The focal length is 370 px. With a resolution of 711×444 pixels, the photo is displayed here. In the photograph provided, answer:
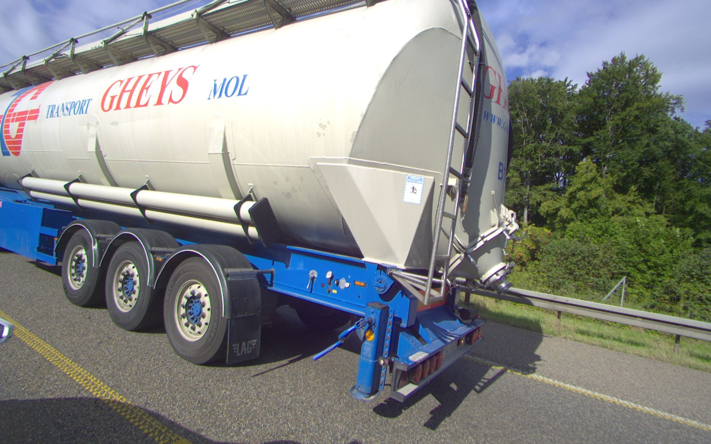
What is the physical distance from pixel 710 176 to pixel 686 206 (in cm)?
1333

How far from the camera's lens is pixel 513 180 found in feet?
10.1

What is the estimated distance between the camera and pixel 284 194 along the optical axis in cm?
342

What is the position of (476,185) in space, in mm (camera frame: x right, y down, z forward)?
(918, -340, 2809)

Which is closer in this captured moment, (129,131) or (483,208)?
(483,208)

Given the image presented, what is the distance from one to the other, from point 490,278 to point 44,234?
6.44 meters

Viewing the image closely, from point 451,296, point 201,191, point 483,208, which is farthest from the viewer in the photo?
point 201,191

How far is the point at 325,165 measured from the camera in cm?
299

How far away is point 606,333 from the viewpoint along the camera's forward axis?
8788 millimetres

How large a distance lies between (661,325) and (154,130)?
890cm

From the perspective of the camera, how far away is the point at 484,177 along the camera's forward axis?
2738 mm

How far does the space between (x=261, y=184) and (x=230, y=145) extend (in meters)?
0.45

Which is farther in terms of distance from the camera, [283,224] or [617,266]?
[617,266]

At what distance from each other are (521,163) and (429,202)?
0.99 meters

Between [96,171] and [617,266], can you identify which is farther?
[617,266]

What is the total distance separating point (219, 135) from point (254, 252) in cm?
124

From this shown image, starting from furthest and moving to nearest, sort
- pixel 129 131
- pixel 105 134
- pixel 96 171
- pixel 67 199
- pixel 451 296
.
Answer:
pixel 67 199, pixel 96 171, pixel 105 134, pixel 129 131, pixel 451 296

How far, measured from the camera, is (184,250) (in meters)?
4.33

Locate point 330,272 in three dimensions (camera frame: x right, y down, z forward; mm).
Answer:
(-256, 377, 3495)

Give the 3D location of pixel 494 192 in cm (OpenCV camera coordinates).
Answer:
(112, -31, 298)

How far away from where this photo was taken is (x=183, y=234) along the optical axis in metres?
4.79

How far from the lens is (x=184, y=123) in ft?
12.7

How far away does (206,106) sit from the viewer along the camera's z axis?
366cm
